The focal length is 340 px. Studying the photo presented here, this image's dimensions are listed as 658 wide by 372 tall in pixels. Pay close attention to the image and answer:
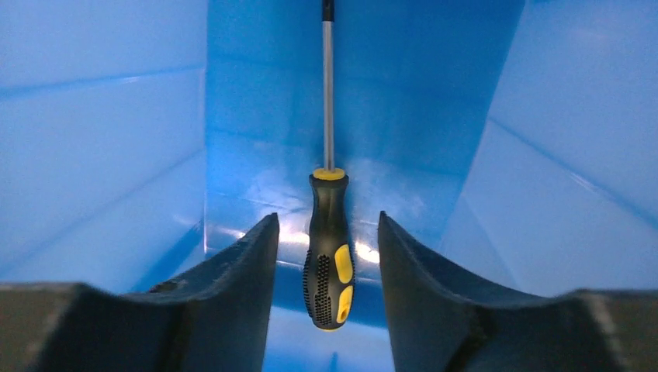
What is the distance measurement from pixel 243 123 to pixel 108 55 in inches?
2.58

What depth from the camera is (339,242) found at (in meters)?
0.155

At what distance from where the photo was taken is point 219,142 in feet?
0.534

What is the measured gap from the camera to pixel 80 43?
0.292 ft

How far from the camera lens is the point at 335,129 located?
0.509ft

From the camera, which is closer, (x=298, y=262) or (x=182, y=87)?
(x=182, y=87)

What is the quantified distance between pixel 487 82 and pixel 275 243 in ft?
0.376

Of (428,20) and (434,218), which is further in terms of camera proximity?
(434,218)

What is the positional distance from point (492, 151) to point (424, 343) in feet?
0.301

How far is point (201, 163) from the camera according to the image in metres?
0.163

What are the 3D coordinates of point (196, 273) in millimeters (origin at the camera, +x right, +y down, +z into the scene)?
(-34, 22, 85)

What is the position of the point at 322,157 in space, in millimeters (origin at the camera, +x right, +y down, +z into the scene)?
(-5, -14, 161)

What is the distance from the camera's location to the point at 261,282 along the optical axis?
116 millimetres

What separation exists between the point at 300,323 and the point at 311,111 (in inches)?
4.68

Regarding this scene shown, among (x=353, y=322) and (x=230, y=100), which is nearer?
(x=230, y=100)

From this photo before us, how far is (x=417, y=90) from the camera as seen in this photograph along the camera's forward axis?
14.5 centimetres

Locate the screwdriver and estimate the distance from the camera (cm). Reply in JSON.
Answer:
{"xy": [329, 248], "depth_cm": 15.4}

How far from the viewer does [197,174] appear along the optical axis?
0.162 m
